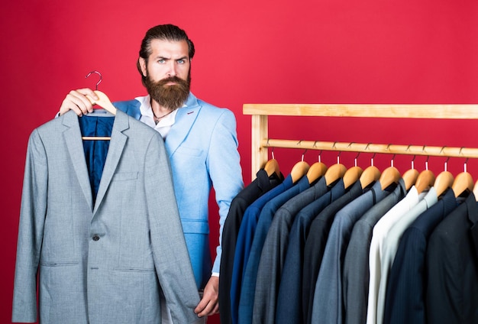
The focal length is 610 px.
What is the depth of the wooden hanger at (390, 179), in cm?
217.0
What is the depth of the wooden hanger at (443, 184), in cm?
207.6
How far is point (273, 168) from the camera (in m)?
2.401
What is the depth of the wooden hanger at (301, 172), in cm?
230.7
